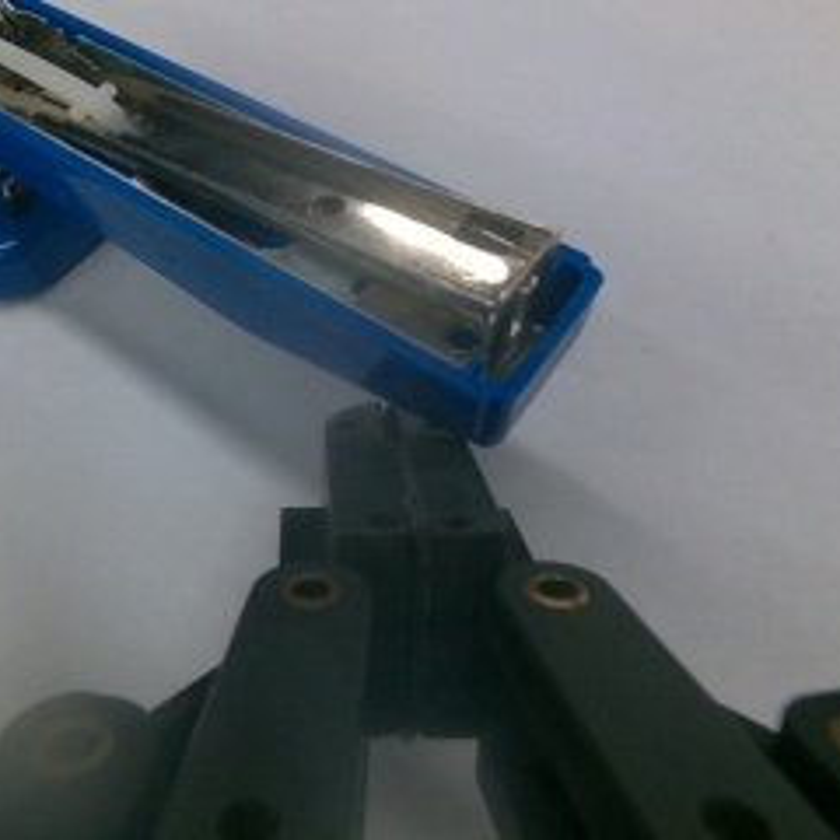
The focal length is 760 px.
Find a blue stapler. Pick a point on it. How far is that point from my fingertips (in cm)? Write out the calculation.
Where the fingertips would meet: pixel (377, 463), depth ≈ 11.2 cm
Blue stapler: pixel (1, 134), depth ≈ 11.0 cm
Forward = object depth − fingertip depth = 11.0 − 11.2 = -0.2 cm
Right of the fingertips ≈ -5.5 cm
Down from the fingertips ≈ -4.8 cm
Straight-line distance = √(forward² + right² + down²) = √((-0.2)² + (-5.5)² + (-4.8)²) = 7.3 cm
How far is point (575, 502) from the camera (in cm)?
11.4
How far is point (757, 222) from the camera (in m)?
0.141
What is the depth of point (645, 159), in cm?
14.9
